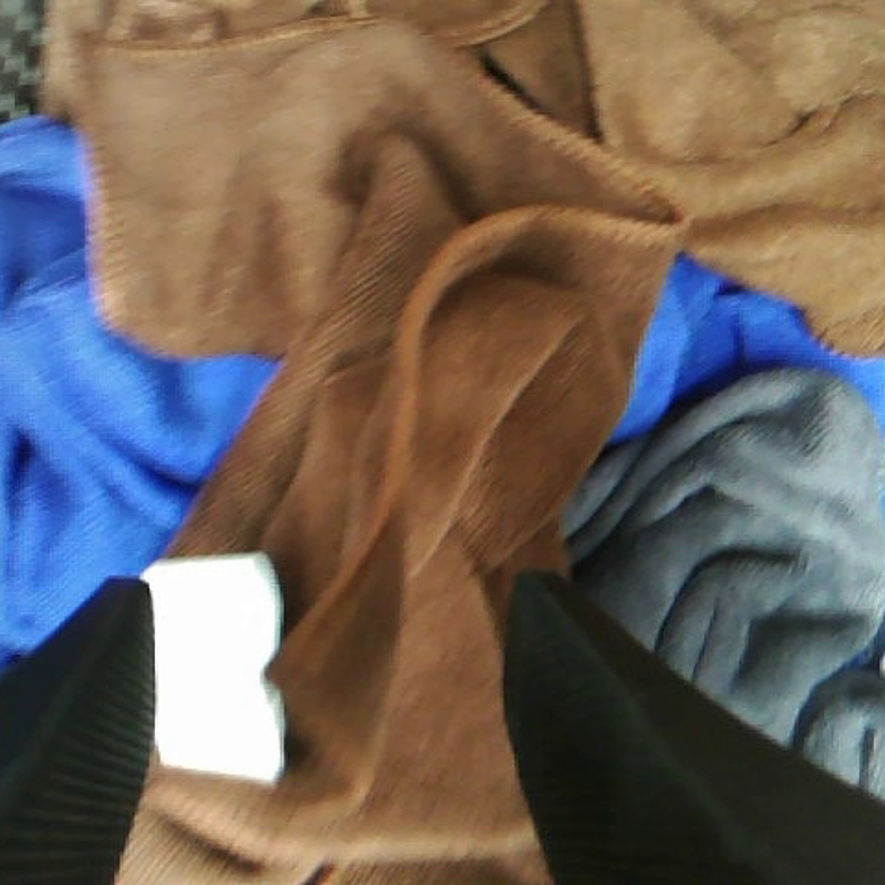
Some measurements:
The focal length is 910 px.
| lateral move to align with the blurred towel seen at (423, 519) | right 1.9 centimetres |
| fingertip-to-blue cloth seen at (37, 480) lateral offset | left 6.6 centimetres |
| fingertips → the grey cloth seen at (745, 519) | 14.0 centimetres |
